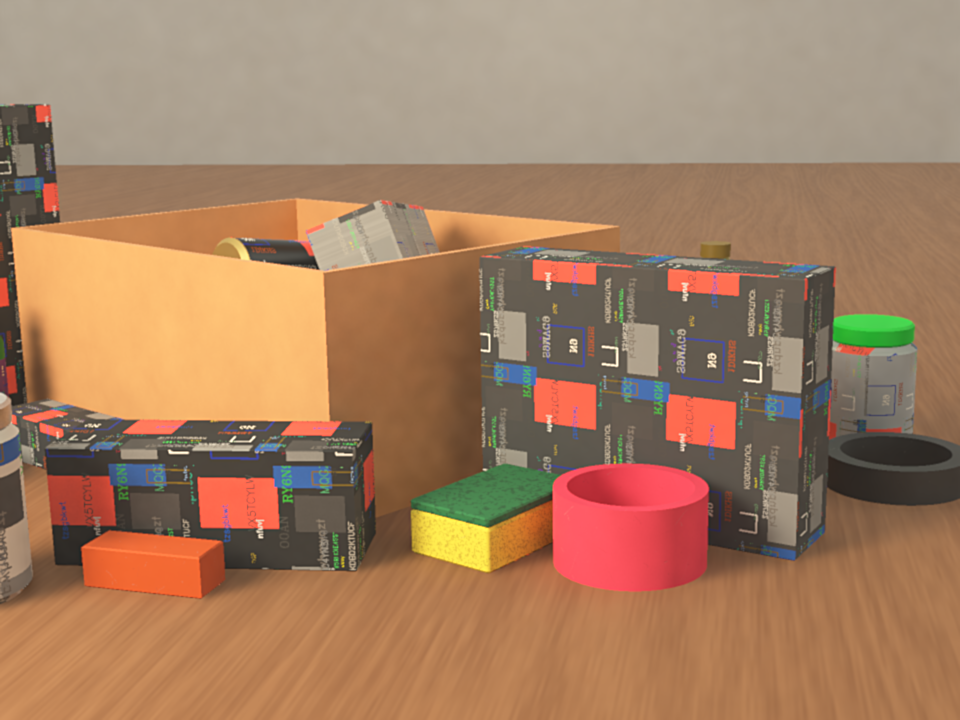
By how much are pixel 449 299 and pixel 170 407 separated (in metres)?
0.229

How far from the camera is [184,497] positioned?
0.797 m

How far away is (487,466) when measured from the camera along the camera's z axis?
2.979ft

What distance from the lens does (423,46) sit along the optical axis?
4.084 m

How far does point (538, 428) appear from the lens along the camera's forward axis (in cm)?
88.0

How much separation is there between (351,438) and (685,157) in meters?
3.336

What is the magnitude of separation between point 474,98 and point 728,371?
3.389 metres

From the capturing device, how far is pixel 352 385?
2.824ft

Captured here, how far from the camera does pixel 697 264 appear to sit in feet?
2.714

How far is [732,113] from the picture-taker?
3.949 m

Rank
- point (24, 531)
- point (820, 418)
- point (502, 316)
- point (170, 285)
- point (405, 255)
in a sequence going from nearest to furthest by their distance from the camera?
point (24, 531), point (820, 418), point (502, 316), point (170, 285), point (405, 255)

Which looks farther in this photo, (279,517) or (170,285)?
(170,285)

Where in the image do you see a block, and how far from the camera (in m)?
(154, 564), 0.763 m

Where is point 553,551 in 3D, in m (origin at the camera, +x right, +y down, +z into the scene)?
(0.044, 0.116, 0.804)

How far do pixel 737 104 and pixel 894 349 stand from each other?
10.064ft

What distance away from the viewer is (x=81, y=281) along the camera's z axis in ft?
3.401

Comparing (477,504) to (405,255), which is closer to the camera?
(477,504)

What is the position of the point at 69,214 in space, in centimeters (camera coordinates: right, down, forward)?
(-87.8, -31.1, 285.0)
